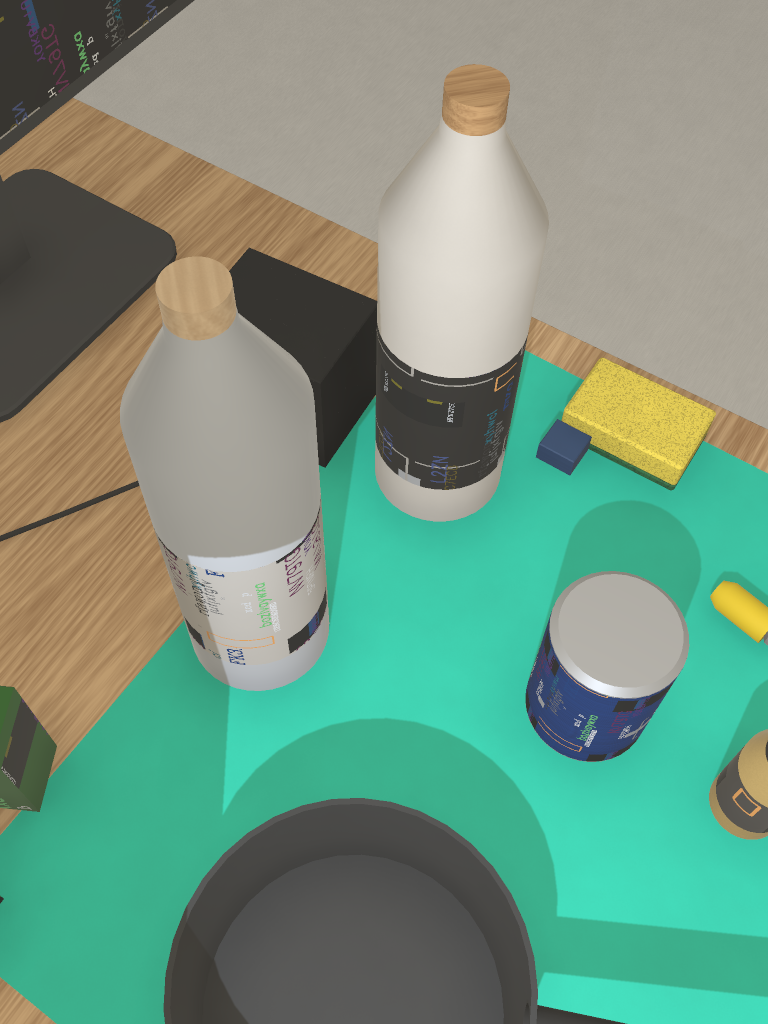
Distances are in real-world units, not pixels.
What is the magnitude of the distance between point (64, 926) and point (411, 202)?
428mm

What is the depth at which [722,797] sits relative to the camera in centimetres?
60.8

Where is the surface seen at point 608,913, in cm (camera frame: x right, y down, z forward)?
(12.5, 22.3, 59.7)

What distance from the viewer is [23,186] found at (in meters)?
0.877

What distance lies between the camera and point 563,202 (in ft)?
7.201

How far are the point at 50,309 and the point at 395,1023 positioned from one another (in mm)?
551

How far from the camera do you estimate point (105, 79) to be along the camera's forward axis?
2.376m

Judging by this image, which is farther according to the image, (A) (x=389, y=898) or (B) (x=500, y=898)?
(A) (x=389, y=898)

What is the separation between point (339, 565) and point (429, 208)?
0.269 metres

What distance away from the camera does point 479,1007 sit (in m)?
0.567

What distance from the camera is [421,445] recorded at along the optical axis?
65.6 cm

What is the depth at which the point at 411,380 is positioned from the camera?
1.997 feet

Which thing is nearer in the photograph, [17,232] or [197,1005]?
[197,1005]

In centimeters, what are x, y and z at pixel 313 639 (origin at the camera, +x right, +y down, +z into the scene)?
(-4.2, 7.6, 64.3)

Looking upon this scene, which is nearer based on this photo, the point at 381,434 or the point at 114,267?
the point at 381,434

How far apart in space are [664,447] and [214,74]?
198.9cm

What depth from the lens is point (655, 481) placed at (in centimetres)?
74.4
